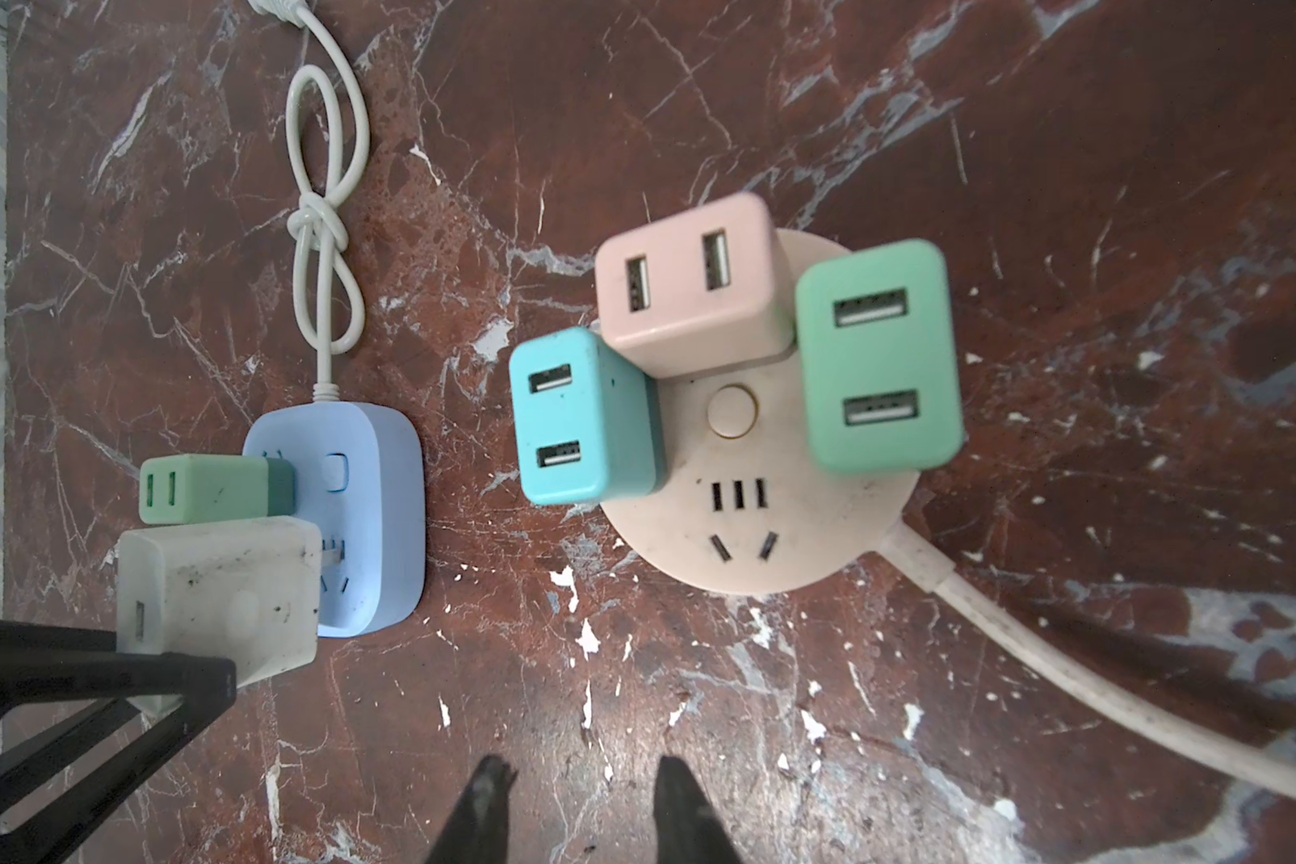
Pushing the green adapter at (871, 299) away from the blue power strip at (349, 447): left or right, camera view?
right

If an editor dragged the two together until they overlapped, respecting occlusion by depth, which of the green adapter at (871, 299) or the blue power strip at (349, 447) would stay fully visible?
the green adapter

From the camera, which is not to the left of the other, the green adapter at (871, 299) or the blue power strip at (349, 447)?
the green adapter

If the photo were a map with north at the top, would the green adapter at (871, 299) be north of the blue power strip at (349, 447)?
yes

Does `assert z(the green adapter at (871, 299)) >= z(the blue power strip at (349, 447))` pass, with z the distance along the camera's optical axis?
no

